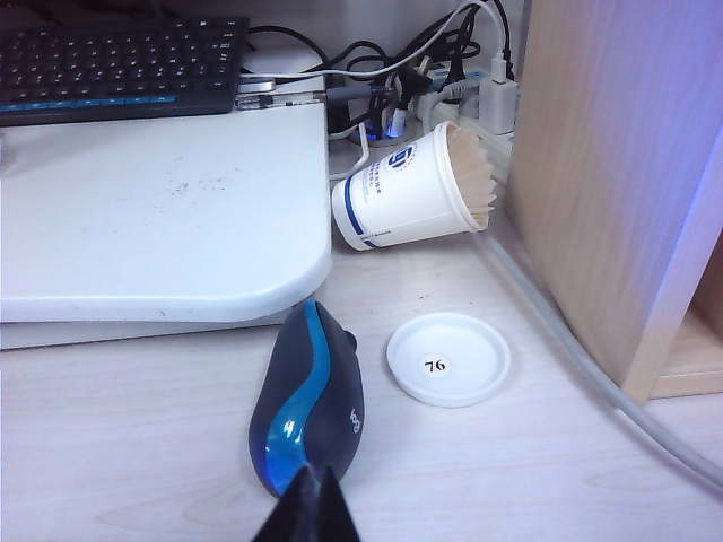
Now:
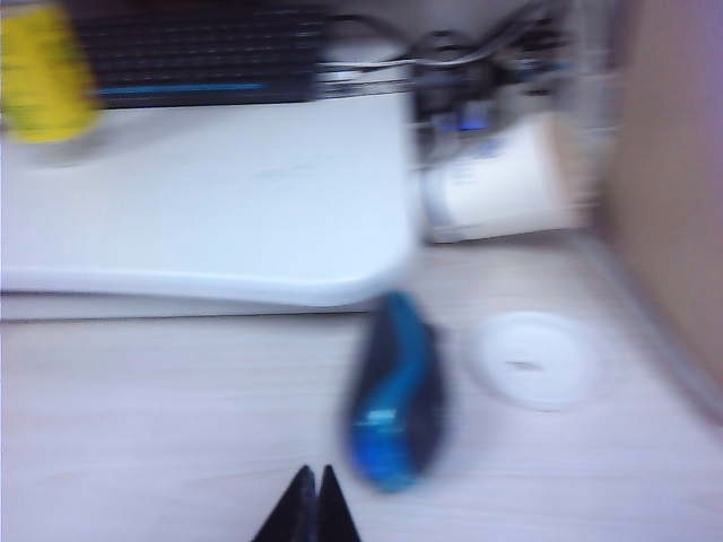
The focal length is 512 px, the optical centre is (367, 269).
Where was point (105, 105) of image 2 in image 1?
[12, 122]
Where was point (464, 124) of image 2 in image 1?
[383, 133]
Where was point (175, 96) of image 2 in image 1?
[83, 113]
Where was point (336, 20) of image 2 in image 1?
[255, 32]
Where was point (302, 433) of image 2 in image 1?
[219, 450]
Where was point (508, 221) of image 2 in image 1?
[419, 227]
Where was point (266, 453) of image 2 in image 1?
[182, 474]
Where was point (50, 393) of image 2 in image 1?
out of view
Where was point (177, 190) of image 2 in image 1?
[84, 210]
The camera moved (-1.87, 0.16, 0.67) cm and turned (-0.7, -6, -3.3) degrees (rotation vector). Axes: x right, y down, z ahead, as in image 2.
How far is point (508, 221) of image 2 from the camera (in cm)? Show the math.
Same point in image 1: (419, 227)
Lens distortion: small
With the camera's turn undone = (419, 227) rotated by (0.7, 6, 3.3) degrees = (477, 225)
Shift in x = 477 − 508 = -31 px
Pixels from centre = 477 − 367 = 110 px
Depth = (focal length × move right − pixels from centre × move ahead) ÷ shift = (512 × (-1.87) − 110 × 0.67) ÷ (-31) = (-957.44 − 73.7) ÷ (-31) = -1031.14 ÷ (-31) = 33.3 cm
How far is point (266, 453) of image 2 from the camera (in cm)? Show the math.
Same point in image 1: (182, 474)
Lens distortion: small
With the camera's turn undone = (182, 474) rotated by (0.7, 6, 3.3) degrees = (231, 451)
Shift in x = 231 − 266 = -35 px
Pixels from centre = 231 − 367 = -136 px
Depth = (focal length × move right − pixels from centre × move ahead) ÷ shift = (512 × (-1.87) − (-136) × 0.67) ÷ (-35) = (-957.44 − (-91.12)) ÷ (-35) = -866.32 ÷ (-35) = 24.8 cm
